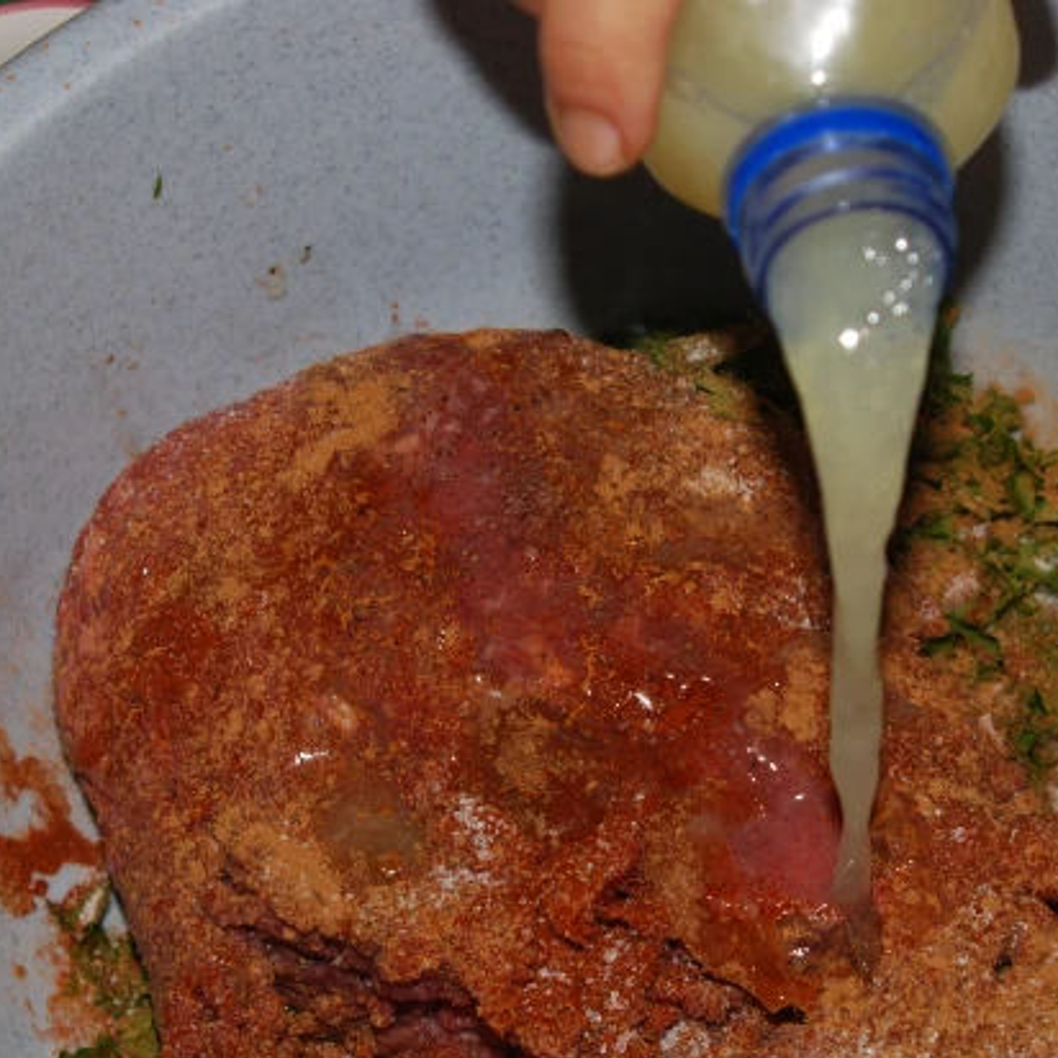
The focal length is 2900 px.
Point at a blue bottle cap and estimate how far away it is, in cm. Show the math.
Position in the image: (835, 175)
Edge pixels: (725, 201), (946, 150)
Size in pixels = sqrt((946 - 725)**2 + (201 - 150)**2) = 227 px
True size ~ 3.9 cm
Depth = focal length * true size / size in pixels = 2900 * 3.9 / 227 = 49.8 cm
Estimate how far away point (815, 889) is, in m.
0.55
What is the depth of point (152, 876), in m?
0.57
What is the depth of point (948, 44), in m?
0.53
